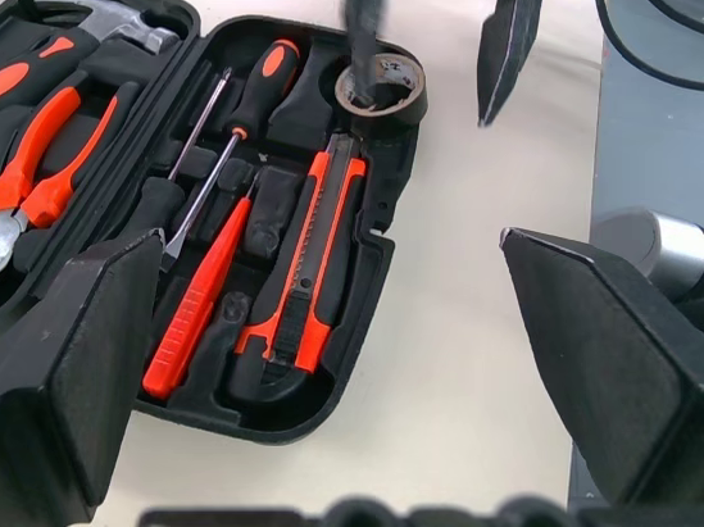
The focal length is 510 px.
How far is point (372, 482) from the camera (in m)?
0.21
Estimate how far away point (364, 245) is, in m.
0.24
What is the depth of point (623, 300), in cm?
6.8
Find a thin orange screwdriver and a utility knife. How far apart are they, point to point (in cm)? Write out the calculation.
Thin orange screwdriver: pixel (200, 292), depth ≈ 22.5 cm
Utility knife: pixel (313, 248), depth ≈ 24.2 cm
Offset in the image plane ≈ 5.4 cm
Depth offset = 24.2 - 22.5 = 1.7 cm
Straight-line distance = √(offset in the image plane² + depth offset²) = √(5.4² + 1.7²) = 5.7 cm
